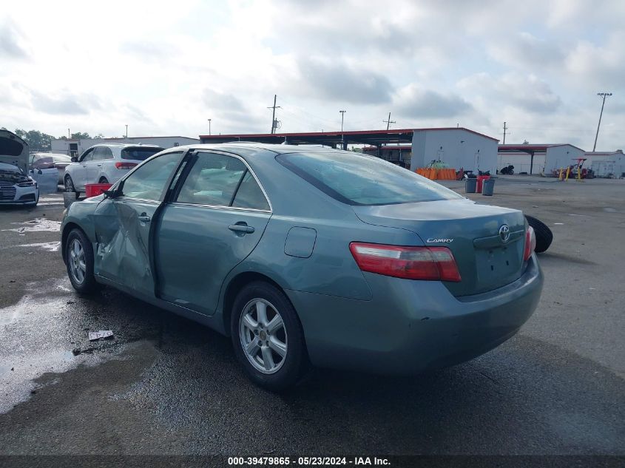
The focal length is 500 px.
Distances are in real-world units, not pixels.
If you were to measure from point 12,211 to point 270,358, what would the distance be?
1215 centimetres

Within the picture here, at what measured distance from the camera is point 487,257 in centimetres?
292

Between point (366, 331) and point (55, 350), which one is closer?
point (366, 331)

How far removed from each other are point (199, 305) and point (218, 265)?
424 mm

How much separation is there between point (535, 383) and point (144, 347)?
291 centimetres

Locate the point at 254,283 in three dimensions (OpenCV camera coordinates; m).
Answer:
(-0.37, 0.31, 3.20)

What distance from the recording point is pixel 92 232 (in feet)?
16.1

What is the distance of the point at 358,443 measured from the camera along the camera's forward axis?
2.72 meters

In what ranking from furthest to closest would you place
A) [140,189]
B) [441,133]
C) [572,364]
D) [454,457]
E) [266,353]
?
[441,133] → [140,189] → [572,364] → [266,353] → [454,457]

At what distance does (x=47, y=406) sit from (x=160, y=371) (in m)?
0.73

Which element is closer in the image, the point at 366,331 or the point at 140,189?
the point at 366,331

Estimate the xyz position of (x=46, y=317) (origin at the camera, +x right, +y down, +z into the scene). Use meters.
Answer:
(-2.44, 0.77, 4.62)

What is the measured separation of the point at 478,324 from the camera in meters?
2.73

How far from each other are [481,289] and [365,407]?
3.34ft

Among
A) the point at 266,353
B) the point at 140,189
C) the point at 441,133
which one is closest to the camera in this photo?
the point at 266,353

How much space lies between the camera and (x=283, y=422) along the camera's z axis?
291cm

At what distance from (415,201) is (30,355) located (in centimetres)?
305

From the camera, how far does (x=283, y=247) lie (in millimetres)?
3018

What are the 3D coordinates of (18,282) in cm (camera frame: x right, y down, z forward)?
(-339, 56, 581)

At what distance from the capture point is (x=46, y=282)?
5852mm

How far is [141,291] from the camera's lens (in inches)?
165

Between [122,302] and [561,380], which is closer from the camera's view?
[561,380]

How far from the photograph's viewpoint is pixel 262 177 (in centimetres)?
344
